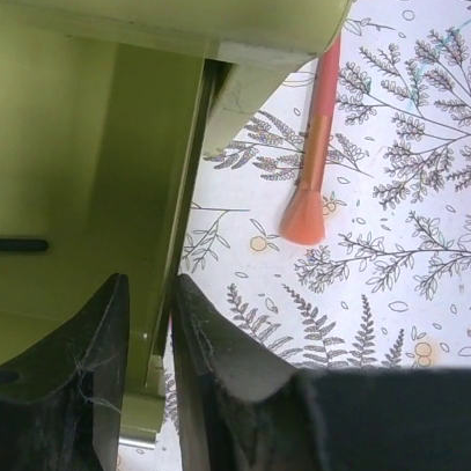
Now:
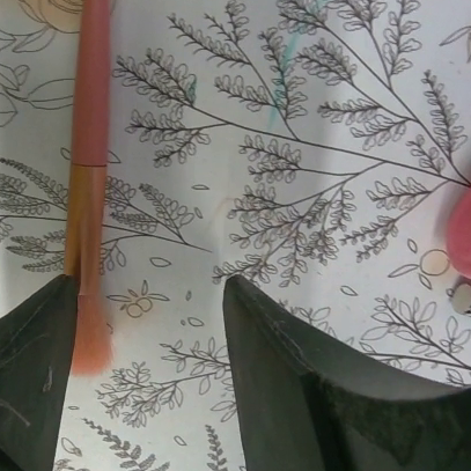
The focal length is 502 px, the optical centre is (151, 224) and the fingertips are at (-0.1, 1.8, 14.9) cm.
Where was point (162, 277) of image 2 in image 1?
[343, 190]
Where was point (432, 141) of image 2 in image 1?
out of view
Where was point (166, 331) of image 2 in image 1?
[342, 225]
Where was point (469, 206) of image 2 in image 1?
out of view
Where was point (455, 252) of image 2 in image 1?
out of view
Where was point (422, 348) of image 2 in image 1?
out of view
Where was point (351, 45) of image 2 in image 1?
[451, 72]
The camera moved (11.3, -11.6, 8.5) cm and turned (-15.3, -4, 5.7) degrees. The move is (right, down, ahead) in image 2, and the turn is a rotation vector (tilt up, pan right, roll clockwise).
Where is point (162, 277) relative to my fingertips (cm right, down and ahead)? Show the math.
Match in image 1: (343, 190)
Lens distortion: small
With the camera's turn undone = (343, 190) rotated by (15.3, 4, -5.7) degrees = (386, 23)
Disparity in y = 23 - 277 = -254 px
Pixels from centre = 23 - 224 = -201 px
Depth = (focal length * move down - pixels from centre * move ahead) / disparity = (502 * (-11.6) - (-201) * 8.5) / (-254) = (-5823.2 - (-1708.5)) / (-254) = -4114.7 / (-254) = 16.2 cm
Right of the camera = (x - centre x) * depth / focal length = (162 - 151) * 16.2 / 502 = 0.4 cm
Down from the camera = (y - centre y) * depth / focal length = (277 - 224) * 16.2 / 502 = 1.7 cm
From the fingertips = (right, down, depth) - fingertips = (0.4, 1.7, 16.2) - (-0.1, 1.8, 14.9) = (0.5, -0.1, 1.3) cm
Between the fingers? maybe
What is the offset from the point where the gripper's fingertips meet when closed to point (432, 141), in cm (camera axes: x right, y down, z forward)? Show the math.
Match in image 1: out of view, so can't triangulate
Estimated depth: about 14.7 cm
Right of the camera = (x - centre x) * depth / focal length = (432 - 151) * 14.7 / 502 = 8.2 cm
Down from the camera = (y - centre y) * depth / focal length = (141 - 224) * 14.7 / 502 = -2.4 cm
From the fingertips = (right, down, depth) - fingertips = (8.2, -2.4, 14.7) - (-0.1, 1.8, 14.9) = (8.3, -4.2, -0.2) cm
Between the fingers? no
